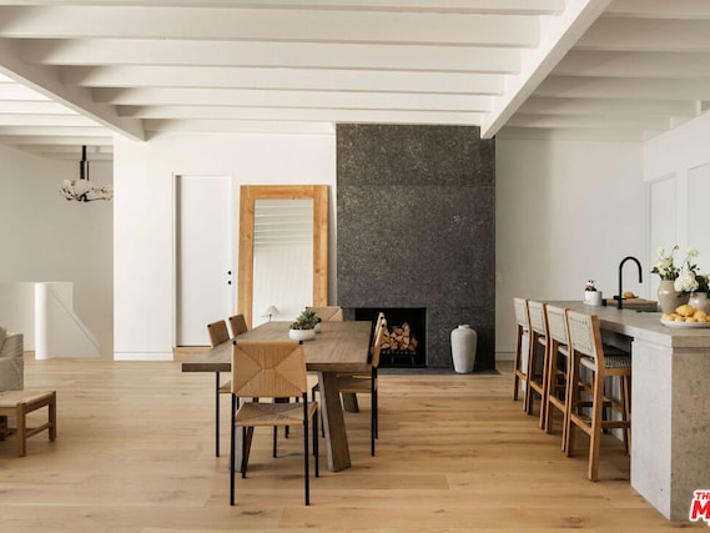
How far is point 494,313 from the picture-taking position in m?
6.87

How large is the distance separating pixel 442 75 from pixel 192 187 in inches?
142

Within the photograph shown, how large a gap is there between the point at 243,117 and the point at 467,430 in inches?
163

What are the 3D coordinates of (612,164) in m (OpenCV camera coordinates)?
(3.30, -1.31, 7.46)

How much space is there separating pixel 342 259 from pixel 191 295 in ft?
6.92

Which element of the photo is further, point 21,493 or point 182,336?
point 182,336

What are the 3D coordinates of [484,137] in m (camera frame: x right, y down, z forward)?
(1.50, -1.48, 6.70)

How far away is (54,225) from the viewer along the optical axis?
29.9ft

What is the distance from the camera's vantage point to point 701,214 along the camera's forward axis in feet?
20.6

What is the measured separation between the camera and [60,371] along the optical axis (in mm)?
6623

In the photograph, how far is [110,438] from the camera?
13.4 feet

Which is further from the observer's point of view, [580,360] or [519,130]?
[519,130]

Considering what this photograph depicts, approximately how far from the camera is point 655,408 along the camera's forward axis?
2.89 m

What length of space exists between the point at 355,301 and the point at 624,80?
141 inches

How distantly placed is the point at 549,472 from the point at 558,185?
4.82m

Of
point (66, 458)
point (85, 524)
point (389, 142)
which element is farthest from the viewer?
point (389, 142)

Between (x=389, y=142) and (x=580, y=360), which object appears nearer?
(x=580, y=360)

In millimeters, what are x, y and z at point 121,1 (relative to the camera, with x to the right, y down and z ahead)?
(-1437, -1629, 3560)

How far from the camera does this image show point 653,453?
2.93 meters

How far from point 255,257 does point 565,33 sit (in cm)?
457

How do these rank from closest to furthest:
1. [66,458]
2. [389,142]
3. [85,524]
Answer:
1. [85,524]
2. [66,458]
3. [389,142]

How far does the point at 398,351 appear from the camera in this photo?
6.96m

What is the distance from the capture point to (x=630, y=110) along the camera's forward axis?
20.5 ft
